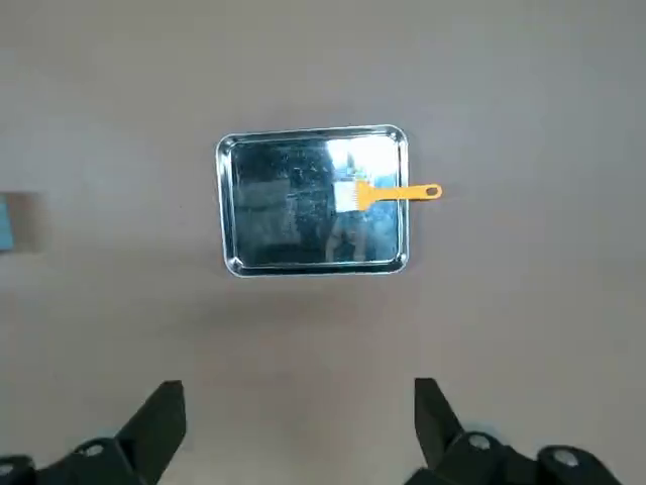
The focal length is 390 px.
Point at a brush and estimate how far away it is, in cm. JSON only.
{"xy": [355, 194], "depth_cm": 55.6}
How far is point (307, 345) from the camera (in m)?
0.60
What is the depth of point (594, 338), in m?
0.56
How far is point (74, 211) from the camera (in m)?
0.60
